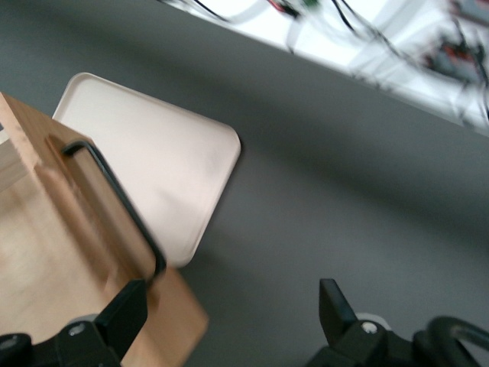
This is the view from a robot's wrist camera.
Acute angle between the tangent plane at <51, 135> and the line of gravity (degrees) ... 6
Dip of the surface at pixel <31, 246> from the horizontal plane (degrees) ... 6
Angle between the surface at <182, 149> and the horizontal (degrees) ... 0
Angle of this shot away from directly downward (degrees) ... 9
